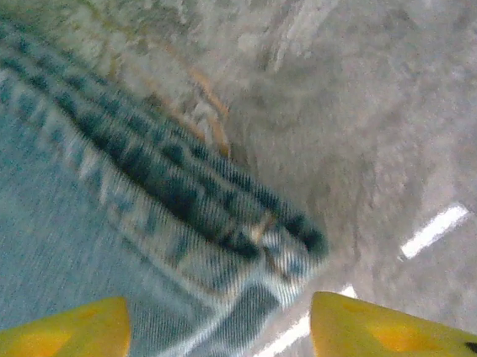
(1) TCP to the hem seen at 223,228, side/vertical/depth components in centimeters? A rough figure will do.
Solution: 0 centimeters right; 2 centimeters up; 2 centimeters forward
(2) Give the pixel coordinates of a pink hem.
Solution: Not found
